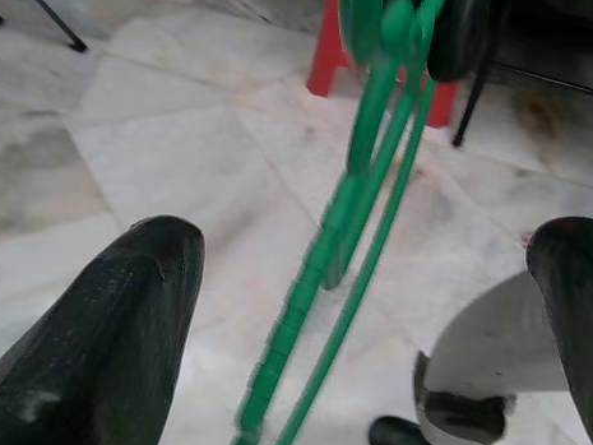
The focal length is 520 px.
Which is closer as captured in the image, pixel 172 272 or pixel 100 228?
pixel 172 272

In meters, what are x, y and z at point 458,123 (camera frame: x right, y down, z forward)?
(0.368, -0.226, 1.151)

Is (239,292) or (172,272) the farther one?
(239,292)

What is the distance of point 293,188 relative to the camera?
104.2 centimetres

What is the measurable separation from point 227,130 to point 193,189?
163 mm

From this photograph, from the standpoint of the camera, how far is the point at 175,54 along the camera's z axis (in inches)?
48.24

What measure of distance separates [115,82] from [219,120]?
0.257 metres

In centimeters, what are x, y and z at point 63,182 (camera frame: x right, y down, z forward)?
(-44.9, -7.7, 102.9)

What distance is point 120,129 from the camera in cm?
110.0

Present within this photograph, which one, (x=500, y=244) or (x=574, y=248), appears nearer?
(x=574, y=248)

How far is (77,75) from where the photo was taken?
3.854ft

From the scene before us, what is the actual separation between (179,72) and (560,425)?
41.05 inches

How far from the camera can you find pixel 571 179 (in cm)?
108.6

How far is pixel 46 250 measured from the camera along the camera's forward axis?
0.959 metres

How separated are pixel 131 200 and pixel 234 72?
39.9 centimetres

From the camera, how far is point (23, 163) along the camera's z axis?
1.048 metres

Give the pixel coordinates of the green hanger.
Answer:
(341, 251)

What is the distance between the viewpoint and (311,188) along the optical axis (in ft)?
3.425
